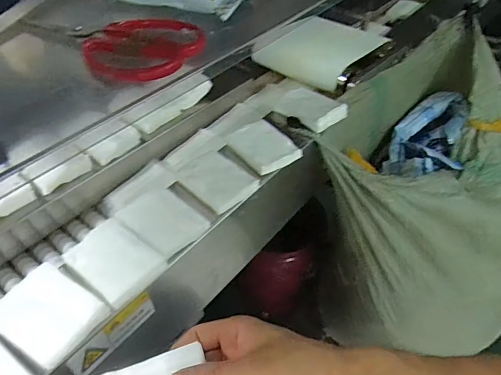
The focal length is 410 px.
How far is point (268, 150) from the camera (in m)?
0.596
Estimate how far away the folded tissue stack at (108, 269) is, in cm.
46.2
